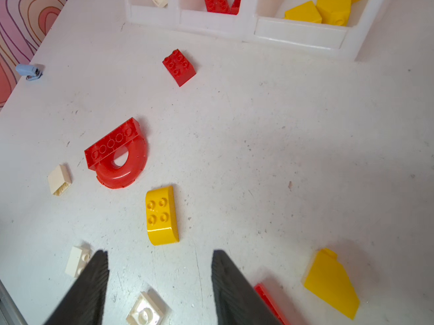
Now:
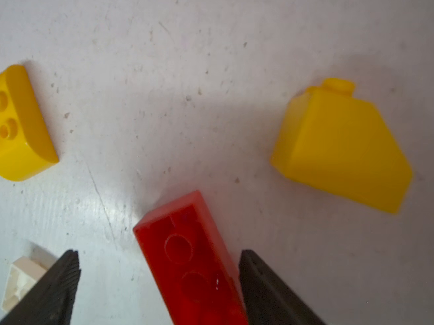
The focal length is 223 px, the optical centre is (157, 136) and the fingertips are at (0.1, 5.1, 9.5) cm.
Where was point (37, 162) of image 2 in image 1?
[171, 238]
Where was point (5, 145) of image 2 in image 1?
[158, 225]
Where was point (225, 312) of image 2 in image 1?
out of view
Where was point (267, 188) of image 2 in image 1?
[298, 296]
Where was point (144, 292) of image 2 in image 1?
out of view
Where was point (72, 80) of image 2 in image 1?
[197, 201]
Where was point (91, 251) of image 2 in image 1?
[185, 303]
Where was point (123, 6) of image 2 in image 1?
[231, 176]
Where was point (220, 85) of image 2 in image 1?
[277, 231]
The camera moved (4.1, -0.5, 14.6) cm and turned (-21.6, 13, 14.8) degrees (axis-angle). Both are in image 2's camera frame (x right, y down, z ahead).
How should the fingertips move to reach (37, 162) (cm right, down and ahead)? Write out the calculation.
In image 1: (171, 238)
Lens distortion: small
Corrected for the turn = (171, 238) rotated by (21.6, -13, -14.8) degrees = (134, 148)
Shift in x = 134 - 37 = 97 px
Pixels from centre = 134 - 157 = -23 px
Depth = (focal length × move right - pixels from centre × move ahead) / shift = (223 × 4.1 - (-23) × 14.6) / 97 = (914.3 - (-335.8)) / 97 = 1250.1 / 97 = 12.9 cm
Right of the camera = (x - centre x) × depth / focal length = (37 - 157) × 12.9 / 223 = -6.9 cm
Down from the camera = (y - centre y) × depth / focal length = (162 - 136) × 12.9 / 223 = 1.5 cm
From the fingertips = (right, down, depth) - fingertips = (-6.9, 1.5, 12.9) - (0.1, 5.1, 9.5) = (-7.0, -3.6, 3.4) cm
Between the fingers? no
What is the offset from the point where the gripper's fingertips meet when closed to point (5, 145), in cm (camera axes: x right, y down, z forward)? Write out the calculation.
In image 1: (158, 225)
Lens distortion: small
Corrected for the turn = (158, 225) rotated by (21.6, -13, -14.8) degrees = (119, 141)
Shift in x = 119 - 5 = 114 px
Pixels from centre = 119 - 157 = -38 px
Depth = (focal length × move right - pixels from centre × move ahead) / shift = (223 × 4.1 - (-38) × 14.6) / 114 = (914.3 - (-554.8)) / 114 = 1469.1 / 114 = 12.9 cm
Right of the camera = (x - centre x) × depth / focal length = (5 - 157) × 12.9 / 223 = -8.8 cm
Down from the camera = (y - centre y) × depth / focal length = (145 - 136) × 12.9 / 223 = 0.5 cm
From the fingertips = (right, down, depth) - fingertips = (-8.8, 0.5, 12.9) - (0.1, 5.1, 9.5) = (-8.9, -4.6, 3.4) cm
Between the fingers? no
